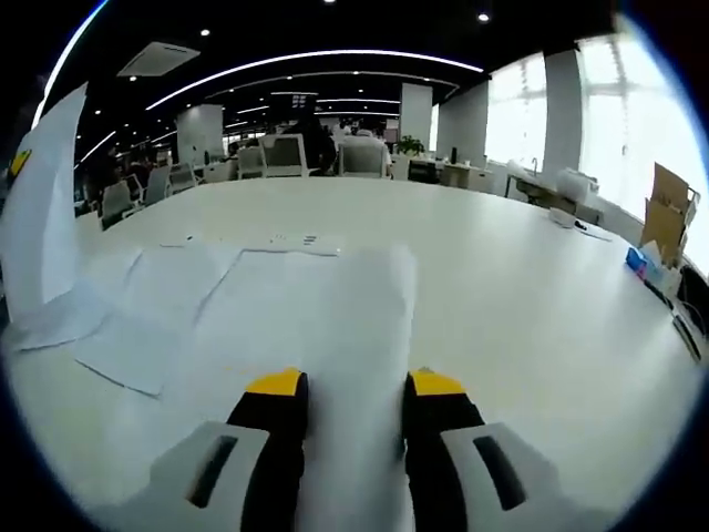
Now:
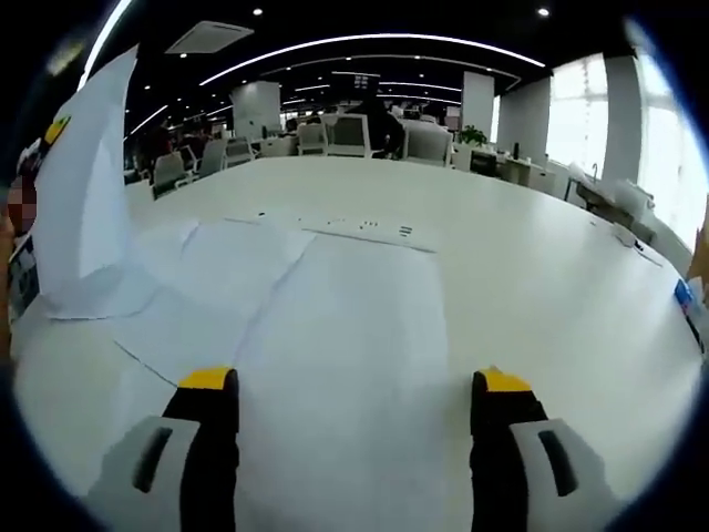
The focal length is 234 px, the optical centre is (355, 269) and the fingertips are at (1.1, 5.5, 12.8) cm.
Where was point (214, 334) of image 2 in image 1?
[151, 345]
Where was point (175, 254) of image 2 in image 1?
[120, 280]
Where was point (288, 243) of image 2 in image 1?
[215, 261]
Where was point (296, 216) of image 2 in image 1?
[219, 236]
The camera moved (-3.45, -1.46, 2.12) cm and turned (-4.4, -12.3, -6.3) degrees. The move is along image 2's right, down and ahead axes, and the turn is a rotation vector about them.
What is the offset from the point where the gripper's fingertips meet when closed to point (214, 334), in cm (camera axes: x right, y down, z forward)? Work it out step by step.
Match in image 1: (151, 345)
Lens distortion: too large to triangulate
Depth by eye ≈ 13.6 cm
Right of the camera ≈ -9.7 cm
Down from the camera ≈ 4.5 cm
Offset = (right, down, depth) - fingertips = (-9.7, 4.5, 13.6) - (1.1, 5.5, 12.8) = (-10.8, -1.0, 0.8) cm
If I closed now, would that point be between the fingertips? no
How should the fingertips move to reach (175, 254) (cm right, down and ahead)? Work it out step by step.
Match in image 1: (120, 280)
Lens distortion: too large to triangulate
Depth by eye ≈ 22.6 cm
Right of the camera ≈ -22.2 cm
Down from the camera ≈ -1.9 cm
Offset = (right, down, depth) - fingertips = (-22.2, -1.9, 22.6) - (1.1, 5.5, 12.8) = (-23.3, -7.4, 9.8) cm
If I closed now, would that point be between the fingertips? no
